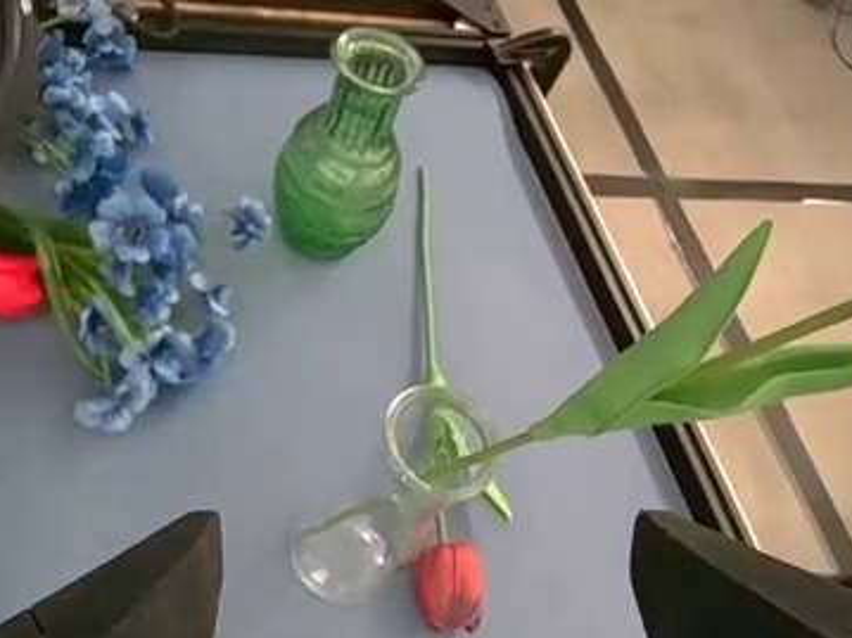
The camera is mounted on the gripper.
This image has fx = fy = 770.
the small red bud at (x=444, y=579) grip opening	37 mm
